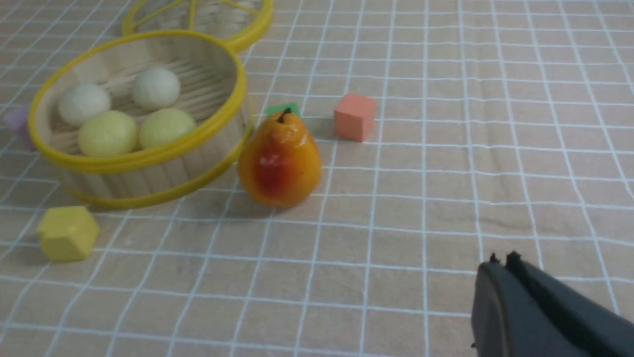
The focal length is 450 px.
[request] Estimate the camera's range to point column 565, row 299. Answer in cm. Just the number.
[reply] 9.1
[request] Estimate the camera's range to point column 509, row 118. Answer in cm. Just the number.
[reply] 50.3
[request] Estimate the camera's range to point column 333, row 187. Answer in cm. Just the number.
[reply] 45.3
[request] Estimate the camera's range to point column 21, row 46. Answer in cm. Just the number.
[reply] 73.5
